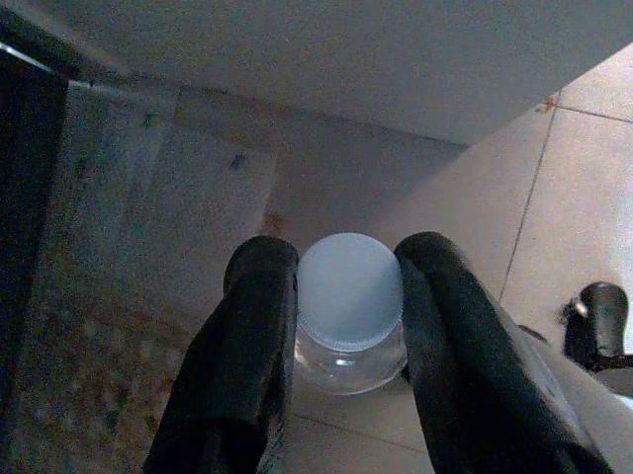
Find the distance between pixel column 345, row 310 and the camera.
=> 9.5 centimetres
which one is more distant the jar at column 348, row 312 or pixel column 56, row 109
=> pixel column 56, row 109
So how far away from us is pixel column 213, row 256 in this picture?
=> 66.7 centimetres
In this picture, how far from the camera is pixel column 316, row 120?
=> 63.7 centimetres
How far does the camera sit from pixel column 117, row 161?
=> 68.7 centimetres
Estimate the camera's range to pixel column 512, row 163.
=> 61.8 centimetres
